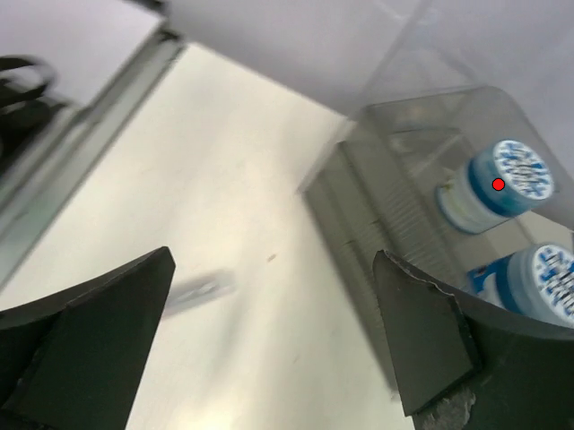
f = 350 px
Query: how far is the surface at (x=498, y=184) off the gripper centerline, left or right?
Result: right 0.174 metres
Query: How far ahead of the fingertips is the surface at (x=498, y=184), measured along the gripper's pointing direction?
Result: 0.118 metres
